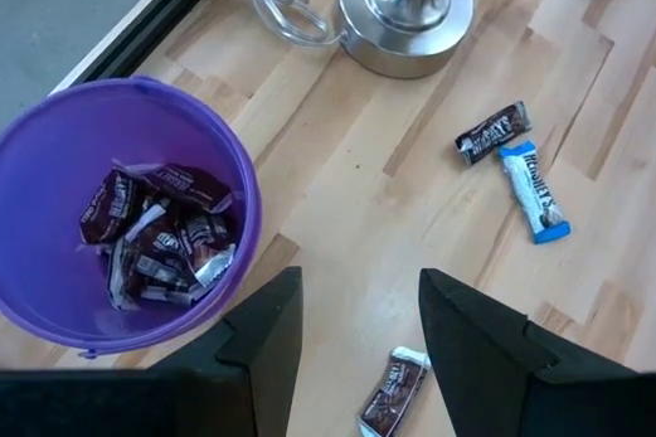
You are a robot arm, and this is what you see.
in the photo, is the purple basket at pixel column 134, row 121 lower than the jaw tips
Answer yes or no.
No.
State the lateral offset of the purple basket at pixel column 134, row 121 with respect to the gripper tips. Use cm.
Close to 13.4 centimeters left.
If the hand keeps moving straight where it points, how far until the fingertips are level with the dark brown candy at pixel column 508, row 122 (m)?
0.279 meters along the approach axis.
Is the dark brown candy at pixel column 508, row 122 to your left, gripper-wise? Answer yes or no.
no
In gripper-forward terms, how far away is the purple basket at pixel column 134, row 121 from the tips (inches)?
Something like 6.6 inches.
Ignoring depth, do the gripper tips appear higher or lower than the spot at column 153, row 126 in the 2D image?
In the 2D image, the gripper tips appear lower than the spot at column 153, row 126.
